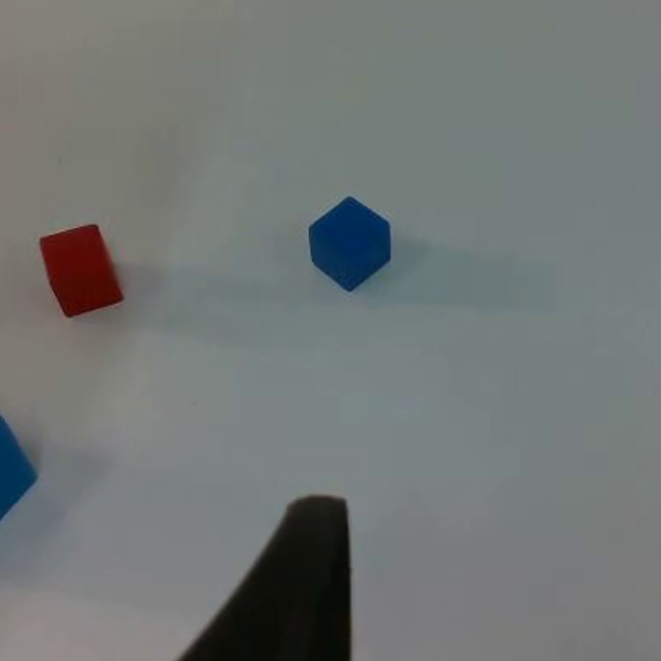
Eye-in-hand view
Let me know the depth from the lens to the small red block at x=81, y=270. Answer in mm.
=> Around 481mm.
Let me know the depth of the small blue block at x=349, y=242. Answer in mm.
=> Around 487mm.
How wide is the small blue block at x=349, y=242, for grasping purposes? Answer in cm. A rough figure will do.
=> Around 4cm across.
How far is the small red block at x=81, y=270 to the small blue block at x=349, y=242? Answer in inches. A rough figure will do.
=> approx 5in
